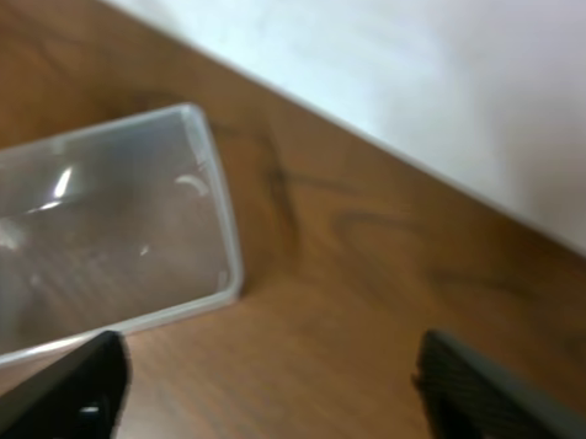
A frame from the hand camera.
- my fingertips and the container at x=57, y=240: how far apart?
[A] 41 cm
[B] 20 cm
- A
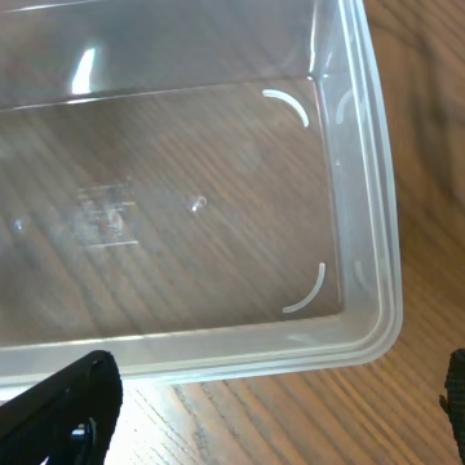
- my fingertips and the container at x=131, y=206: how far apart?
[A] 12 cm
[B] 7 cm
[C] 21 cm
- C
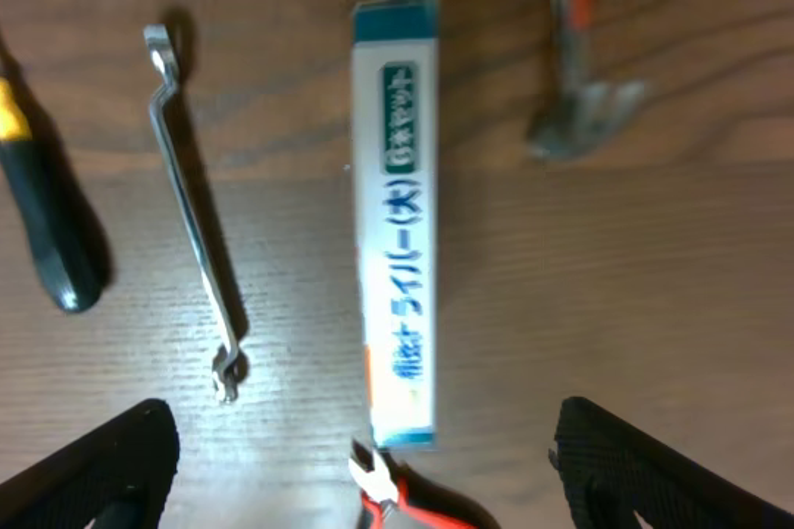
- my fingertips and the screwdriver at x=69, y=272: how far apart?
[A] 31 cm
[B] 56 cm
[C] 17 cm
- C
